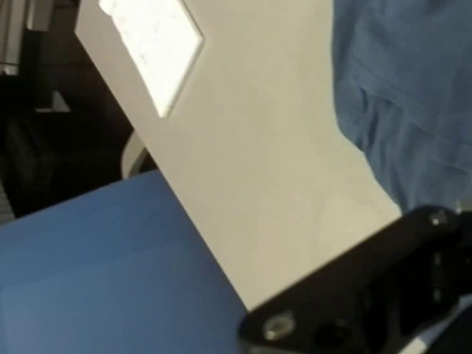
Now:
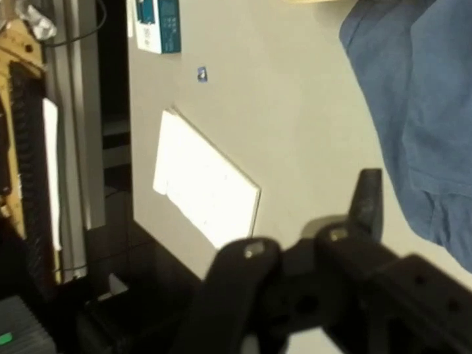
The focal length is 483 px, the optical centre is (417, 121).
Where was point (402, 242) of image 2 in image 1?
[325, 135]
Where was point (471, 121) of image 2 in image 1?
[430, 28]
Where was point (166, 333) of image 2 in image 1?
[97, 165]
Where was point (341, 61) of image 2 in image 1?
out of view
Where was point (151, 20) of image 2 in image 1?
out of view
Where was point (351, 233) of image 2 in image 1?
on the gripper
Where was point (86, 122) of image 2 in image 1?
out of view
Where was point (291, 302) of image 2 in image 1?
on the gripper
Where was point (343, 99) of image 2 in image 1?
out of view
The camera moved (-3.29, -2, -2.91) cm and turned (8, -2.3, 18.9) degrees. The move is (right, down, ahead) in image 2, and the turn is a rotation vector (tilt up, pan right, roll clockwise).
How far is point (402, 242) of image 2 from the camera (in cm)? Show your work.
Same point in image 1: (325, 135)
Lens distortion: small
With the camera's turn undone = (325, 135) rotated by (-8, 2.3, -18.9) degrees = (364, 228)
Parallax in x = 364 - 402 = -38 px
Pixels from centre = 364 - 417 = -53 px
Depth = (focal length × move right - pixels from centre × move ahead) / parallax = (483 × (-3.29) - (-53) × (-2.91)) / (-38) = (-1589.07 - 154.23) / (-38) = -1743.3 / (-38) = 45.9 cm
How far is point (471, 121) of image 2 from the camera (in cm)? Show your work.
Same point in image 1: (430, 28)
Lens distortion: small
With the camera's turn undone = (430, 28) rotated by (-8, 2.3, -18.9) degrees = (429, 93)
Parallax in x = 429 - 471 = -42 px
Pixels from centre = 429 - 417 = 12 px
Depth = (focal length × move right - pixels from centre × move ahead) / parallax = (483 × (-3.29) - 12 × (-2.91)) / (-42) = (-1589.07 - (-34.92)) / (-42) = -1554.15 / (-42) = 37.0 cm
